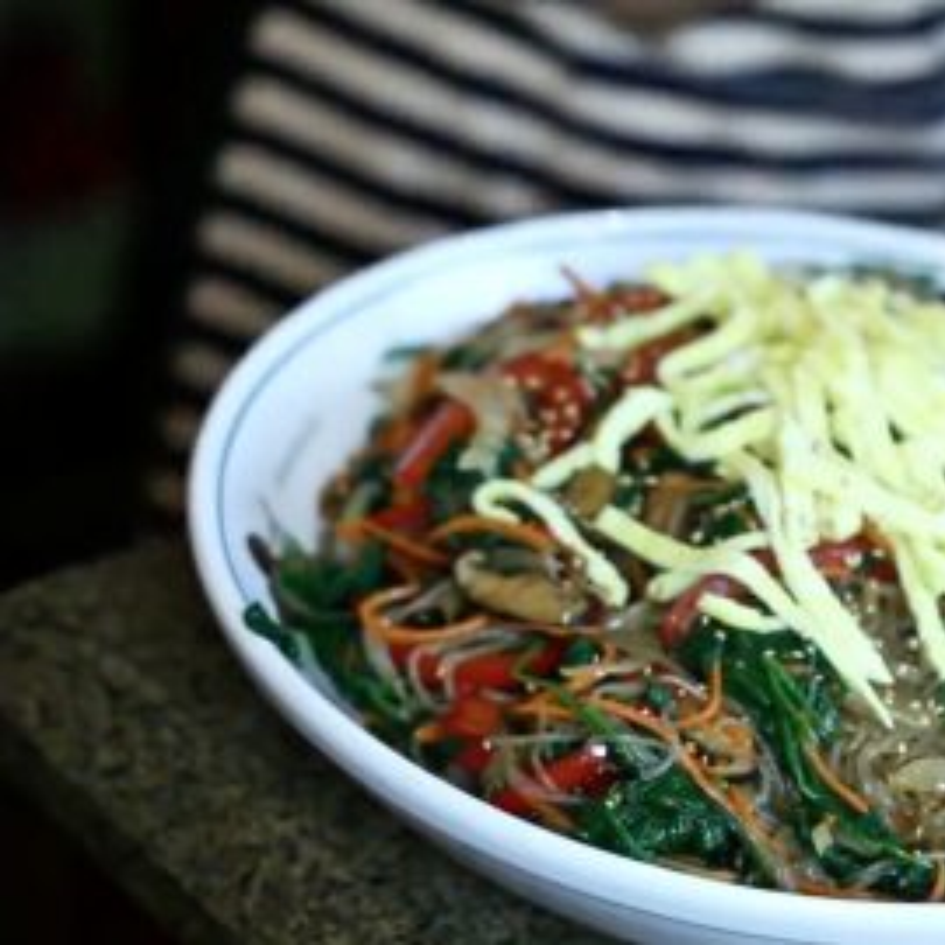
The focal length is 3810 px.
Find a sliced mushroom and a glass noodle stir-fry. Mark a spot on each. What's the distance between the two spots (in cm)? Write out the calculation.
Sliced mushroom: at (523, 589), depth: about 96.4 cm
Glass noodle stir-fry: at (817, 593), depth: about 94.1 cm
Difference across the image: about 7.4 cm
Depth difference = 96.4 - 94.1 = 2.3 cm
Straight-line distance = sqrt(difference across the image^2 + depth difference^2) = sqrt(7.4^2 + 2.3^2) = 7.7 cm
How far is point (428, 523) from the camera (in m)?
0.999
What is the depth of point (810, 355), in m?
1.007
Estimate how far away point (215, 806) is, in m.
0.976
